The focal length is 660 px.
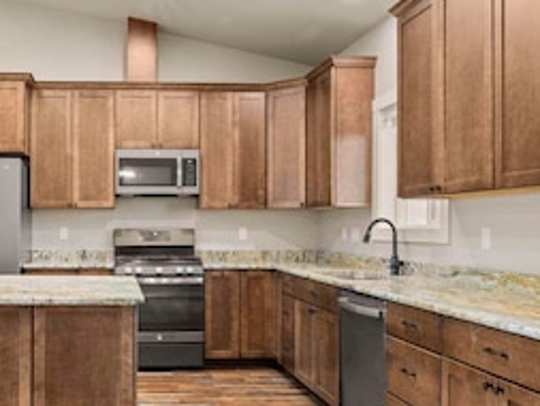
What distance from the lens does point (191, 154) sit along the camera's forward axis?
5875 mm

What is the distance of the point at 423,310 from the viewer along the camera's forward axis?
313cm

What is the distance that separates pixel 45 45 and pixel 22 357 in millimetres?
3727

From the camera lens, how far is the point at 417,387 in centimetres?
317

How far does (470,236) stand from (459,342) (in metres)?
1.32

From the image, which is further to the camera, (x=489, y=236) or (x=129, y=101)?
(x=129, y=101)

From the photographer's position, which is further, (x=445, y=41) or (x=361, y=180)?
(x=361, y=180)

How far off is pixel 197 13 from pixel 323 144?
4.97 feet

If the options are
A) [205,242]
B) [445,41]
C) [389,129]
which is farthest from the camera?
[205,242]

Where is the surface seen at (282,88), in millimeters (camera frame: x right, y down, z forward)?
(75, -1001, 5990)

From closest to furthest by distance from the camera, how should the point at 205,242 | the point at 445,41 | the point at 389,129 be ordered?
the point at 445,41
the point at 389,129
the point at 205,242

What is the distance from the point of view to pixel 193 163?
5877 mm

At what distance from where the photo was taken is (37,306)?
3.06m

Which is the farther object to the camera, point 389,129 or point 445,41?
point 389,129

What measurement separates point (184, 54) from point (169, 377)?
2.98 meters

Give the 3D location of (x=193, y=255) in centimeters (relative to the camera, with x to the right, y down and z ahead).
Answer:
(-73, 49, 615)

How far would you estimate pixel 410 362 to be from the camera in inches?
127

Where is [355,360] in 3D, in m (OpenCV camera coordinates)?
(0.45, 0.88, 3.88)

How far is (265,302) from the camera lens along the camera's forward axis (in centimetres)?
578

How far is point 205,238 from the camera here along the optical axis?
6.31 m

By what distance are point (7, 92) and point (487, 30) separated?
12.2 feet

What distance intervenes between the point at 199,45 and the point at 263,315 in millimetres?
2582

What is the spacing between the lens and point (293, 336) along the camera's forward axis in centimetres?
518
